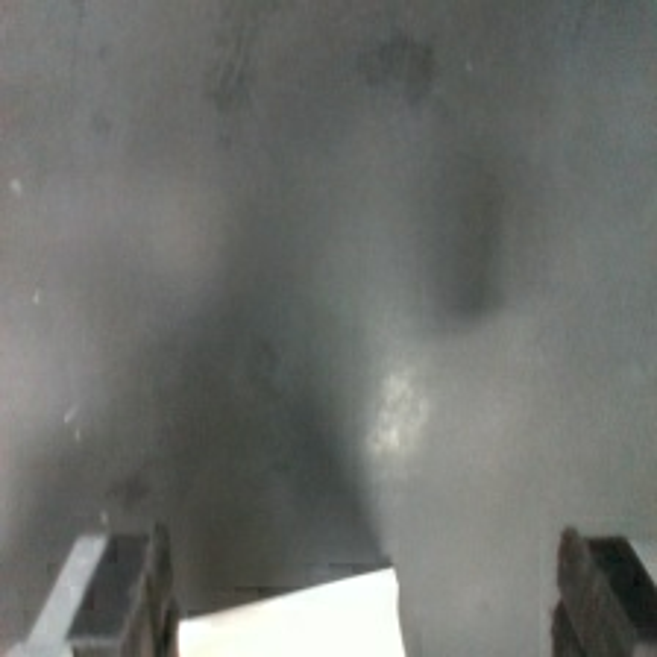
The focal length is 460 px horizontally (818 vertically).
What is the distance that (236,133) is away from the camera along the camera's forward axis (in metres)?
0.09

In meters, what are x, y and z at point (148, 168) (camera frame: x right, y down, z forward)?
(-0.034, -0.016, 0.086)

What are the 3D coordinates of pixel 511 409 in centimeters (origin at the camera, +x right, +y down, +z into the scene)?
(4.3, 1.1, 11.1)

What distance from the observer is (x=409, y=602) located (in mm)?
121

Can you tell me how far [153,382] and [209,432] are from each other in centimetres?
1.3

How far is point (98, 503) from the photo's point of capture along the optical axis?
10.2 centimetres

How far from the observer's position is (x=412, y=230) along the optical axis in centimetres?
9.6

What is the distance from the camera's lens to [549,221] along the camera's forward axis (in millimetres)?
100

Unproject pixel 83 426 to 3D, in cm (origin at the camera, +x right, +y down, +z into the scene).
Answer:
(-5.2, 1.2, 9.7)

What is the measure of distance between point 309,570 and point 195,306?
47 mm

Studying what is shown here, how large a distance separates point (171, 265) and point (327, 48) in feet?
0.12

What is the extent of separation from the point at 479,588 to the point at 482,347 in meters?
0.04

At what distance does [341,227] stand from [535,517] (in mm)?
69

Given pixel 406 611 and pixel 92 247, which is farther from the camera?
pixel 406 611

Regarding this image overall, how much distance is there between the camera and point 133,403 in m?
0.10

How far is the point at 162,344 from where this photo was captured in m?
0.10

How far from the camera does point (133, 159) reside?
8.5 cm

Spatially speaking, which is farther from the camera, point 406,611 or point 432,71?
point 406,611

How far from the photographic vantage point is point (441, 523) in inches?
4.58

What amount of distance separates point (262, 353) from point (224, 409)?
0.01 meters

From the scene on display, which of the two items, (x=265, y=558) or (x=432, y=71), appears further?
(x=265, y=558)
